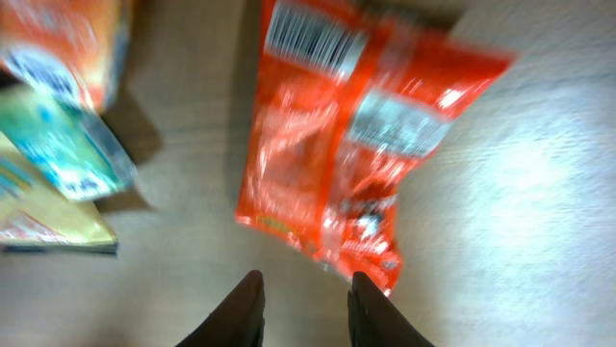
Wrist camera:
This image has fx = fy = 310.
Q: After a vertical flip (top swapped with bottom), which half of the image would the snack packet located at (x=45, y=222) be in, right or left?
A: left
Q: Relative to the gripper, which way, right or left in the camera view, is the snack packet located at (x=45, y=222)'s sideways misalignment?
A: left
